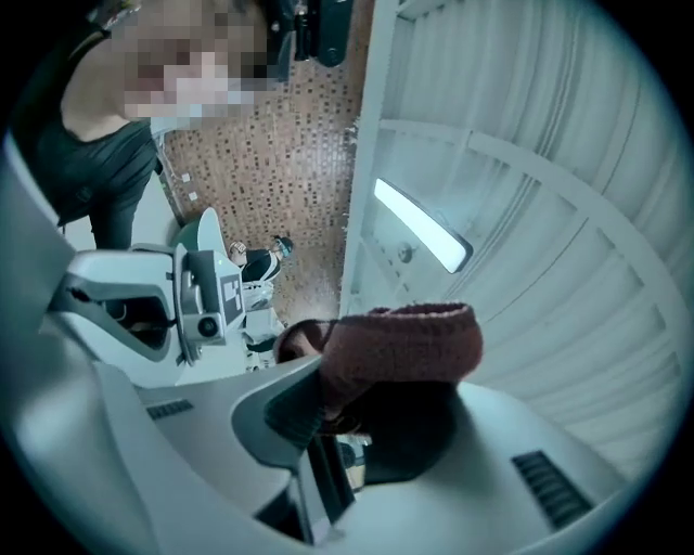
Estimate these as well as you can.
**Please give distance of the spot at pixel (x=484, y=263) from the spot at pixel (x=313, y=207). Give it in cm. Answer in a sentence.**
I'd say 200 cm.

**Would the spot at pixel (x=315, y=254) be farther from the viewpoint than the spot at pixel (x=258, y=167)?**
Yes.

**The spot at pixel (x=287, y=194) vs the spot at pixel (x=334, y=134), which is nearer the lens? Answer in a sentence.**
The spot at pixel (x=334, y=134) is closest.

**What's the spatial distance between the spot at pixel (x=287, y=194) and the spot at pixel (x=334, y=134)? Give it in cm. Answer in a sentence.**
I'd say 90 cm.

**How far is the spot at pixel (x=313, y=207) from me, looking through this camera? Give it in cm. Answer in a sentence.**
It's 212 cm away.

**Calculate the distance from the spot at pixel (x=258, y=167) to the spot at pixel (x=315, y=254). Give it in cm. Tell me briefly.**
roughly 155 cm

